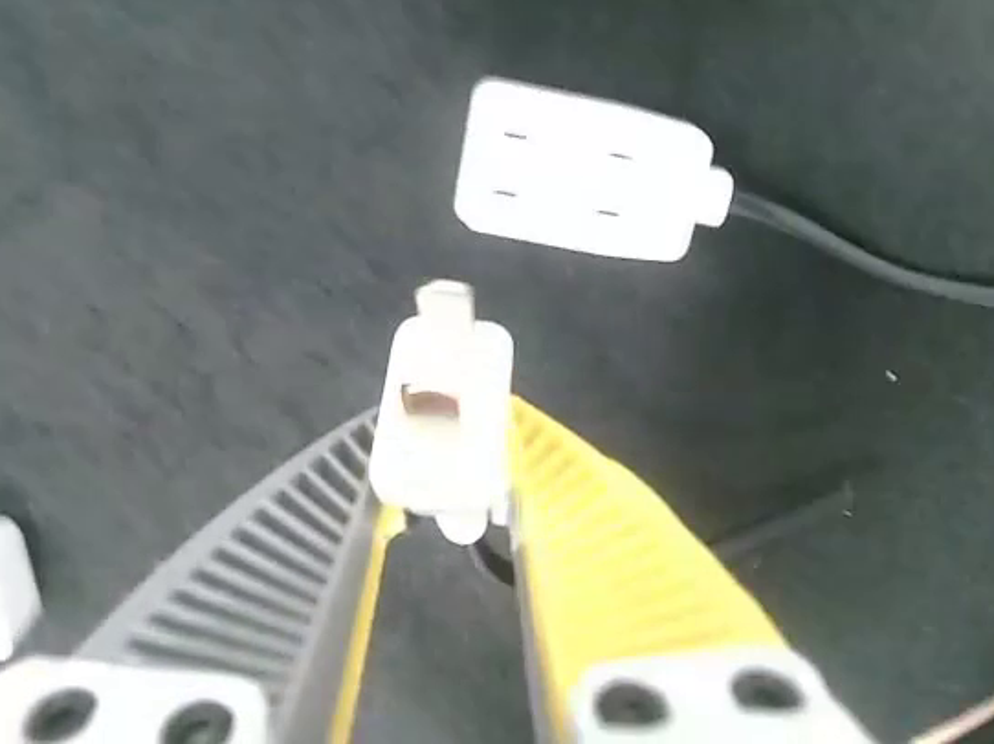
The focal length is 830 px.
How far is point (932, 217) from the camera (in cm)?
19.0
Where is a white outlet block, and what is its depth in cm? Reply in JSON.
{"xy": [582, 196], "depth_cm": 17.2}
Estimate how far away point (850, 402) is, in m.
0.205
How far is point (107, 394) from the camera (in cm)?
21.0
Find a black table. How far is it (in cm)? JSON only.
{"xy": [158, 138], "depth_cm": 18.9}
